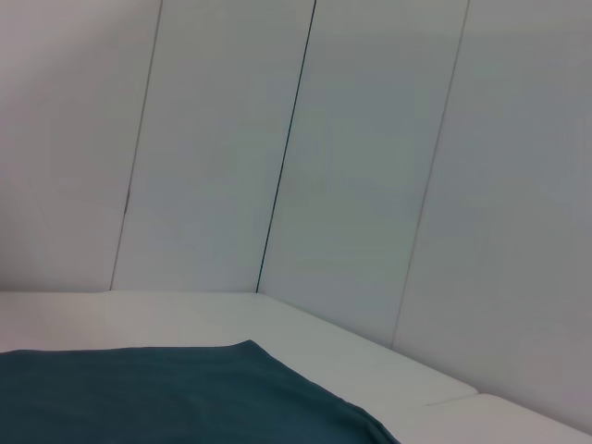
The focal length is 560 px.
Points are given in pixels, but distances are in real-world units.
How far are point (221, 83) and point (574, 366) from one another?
83.1 cm

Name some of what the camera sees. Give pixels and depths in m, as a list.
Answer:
- shirt (185,398): 0.652 m

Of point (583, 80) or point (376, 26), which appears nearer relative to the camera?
point (583, 80)

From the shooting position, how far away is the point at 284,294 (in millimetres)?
1310

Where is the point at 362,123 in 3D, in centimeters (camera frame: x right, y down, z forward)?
(15.3, -21.7, 119.7)

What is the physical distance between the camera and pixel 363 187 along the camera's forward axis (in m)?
1.18

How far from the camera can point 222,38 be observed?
3.792 feet

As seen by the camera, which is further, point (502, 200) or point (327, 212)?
point (327, 212)

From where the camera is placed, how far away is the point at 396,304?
1.10m

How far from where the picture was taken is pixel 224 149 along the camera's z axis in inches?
47.86

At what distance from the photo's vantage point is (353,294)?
1172 millimetres

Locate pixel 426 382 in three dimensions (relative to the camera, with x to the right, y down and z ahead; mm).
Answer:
(223, 256, 924)

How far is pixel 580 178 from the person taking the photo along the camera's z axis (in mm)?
887

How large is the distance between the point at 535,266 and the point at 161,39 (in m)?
0.77

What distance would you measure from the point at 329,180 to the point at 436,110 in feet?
0.92

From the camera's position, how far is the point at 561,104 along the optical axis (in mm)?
919

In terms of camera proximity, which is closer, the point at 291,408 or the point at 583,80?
the point at 291,408

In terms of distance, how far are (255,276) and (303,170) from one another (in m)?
0.28
